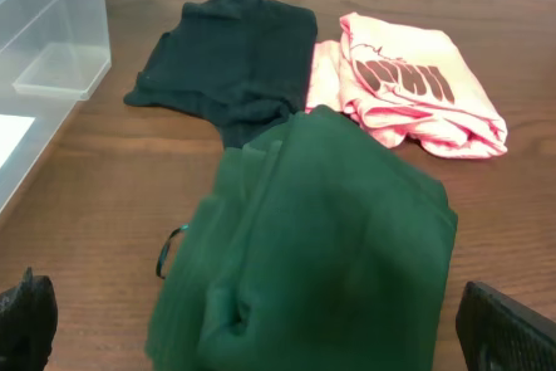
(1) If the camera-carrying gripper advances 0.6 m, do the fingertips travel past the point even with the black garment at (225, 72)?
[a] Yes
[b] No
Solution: a
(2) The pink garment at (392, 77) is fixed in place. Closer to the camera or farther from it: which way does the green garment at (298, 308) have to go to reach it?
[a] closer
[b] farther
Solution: b
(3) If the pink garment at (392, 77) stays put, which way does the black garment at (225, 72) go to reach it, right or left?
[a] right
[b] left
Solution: a
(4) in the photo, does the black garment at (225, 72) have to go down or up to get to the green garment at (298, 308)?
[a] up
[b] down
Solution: b
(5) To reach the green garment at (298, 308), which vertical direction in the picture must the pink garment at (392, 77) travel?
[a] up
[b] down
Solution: b
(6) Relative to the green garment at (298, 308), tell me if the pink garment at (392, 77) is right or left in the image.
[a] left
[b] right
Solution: b
